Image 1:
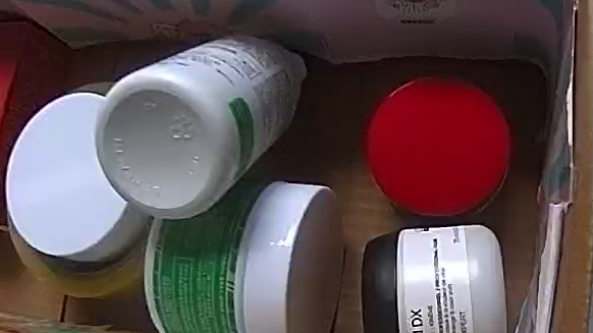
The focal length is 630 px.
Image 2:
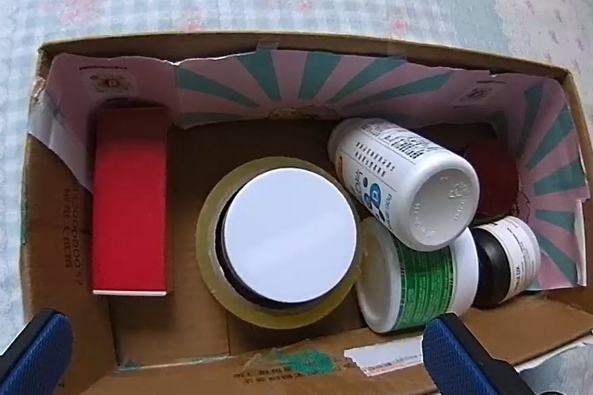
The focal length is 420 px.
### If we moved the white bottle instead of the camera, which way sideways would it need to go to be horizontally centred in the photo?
left

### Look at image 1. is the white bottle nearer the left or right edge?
left

